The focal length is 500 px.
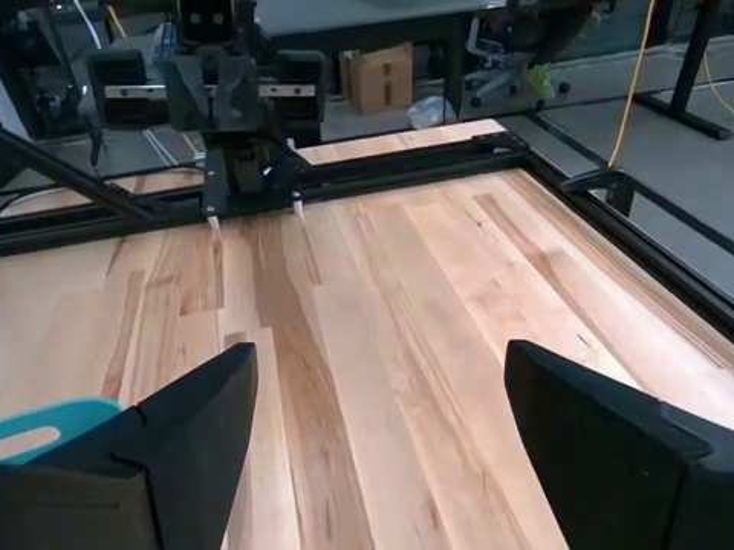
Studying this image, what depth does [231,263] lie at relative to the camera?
53.2cm

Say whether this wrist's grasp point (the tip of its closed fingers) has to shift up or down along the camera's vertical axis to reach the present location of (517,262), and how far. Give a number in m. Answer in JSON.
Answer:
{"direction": "up", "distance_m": 0.032}

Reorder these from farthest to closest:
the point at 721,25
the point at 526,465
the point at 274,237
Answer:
the point at 721,25, the point at 274,237, the point at 526,465

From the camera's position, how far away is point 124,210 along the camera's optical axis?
1.908 ft

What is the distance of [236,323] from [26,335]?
0.674 feet

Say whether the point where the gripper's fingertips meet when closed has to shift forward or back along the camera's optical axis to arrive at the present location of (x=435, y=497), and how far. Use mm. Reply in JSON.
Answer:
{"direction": "forward", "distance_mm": 208}

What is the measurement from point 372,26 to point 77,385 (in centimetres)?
77.6

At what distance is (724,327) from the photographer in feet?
1.368

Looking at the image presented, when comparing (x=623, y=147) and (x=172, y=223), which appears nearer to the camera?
(x=172, y=223)

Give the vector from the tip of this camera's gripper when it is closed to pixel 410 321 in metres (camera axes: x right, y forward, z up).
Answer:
(0.034, 0.337, -0.024)

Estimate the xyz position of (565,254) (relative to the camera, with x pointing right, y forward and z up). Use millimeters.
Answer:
(202, 516, 21)

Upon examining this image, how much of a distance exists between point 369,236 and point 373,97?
2.779 meters

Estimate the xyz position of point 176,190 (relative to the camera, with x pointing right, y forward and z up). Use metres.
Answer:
(-0.251, 0.635, 0.112)

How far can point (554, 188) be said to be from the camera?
61.2cm

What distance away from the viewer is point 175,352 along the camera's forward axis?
0.430m

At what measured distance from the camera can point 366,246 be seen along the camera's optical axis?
54.6 centimetres

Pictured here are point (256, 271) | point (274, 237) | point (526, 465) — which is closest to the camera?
point (526, 465)

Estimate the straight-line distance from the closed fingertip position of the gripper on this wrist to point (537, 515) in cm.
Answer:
25.6

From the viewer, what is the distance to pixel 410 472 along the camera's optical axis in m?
0.331

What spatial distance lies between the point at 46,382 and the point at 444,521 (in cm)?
34.3

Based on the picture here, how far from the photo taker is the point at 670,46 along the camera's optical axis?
145.77 inches

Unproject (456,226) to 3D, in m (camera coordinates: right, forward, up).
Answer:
(0.101, 0.567, 0.055)

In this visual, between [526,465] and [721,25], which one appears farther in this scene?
[721,25]

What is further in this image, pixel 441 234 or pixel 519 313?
pixel 441 234

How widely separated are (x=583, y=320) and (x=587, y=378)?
0.384m

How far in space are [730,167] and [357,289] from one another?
262.6 cm

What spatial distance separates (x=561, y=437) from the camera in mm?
84
